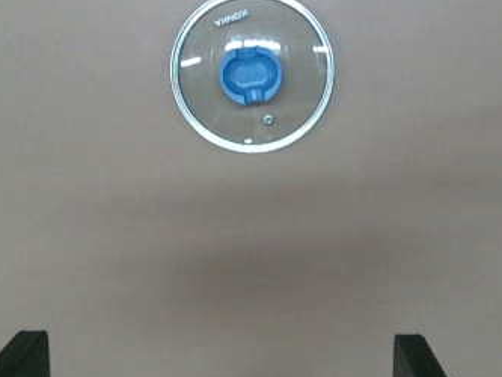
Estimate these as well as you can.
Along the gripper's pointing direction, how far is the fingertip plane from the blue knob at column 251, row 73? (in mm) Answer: 427
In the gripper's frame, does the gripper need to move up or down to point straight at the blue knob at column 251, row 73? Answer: up
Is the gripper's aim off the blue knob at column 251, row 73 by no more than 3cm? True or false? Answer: False.
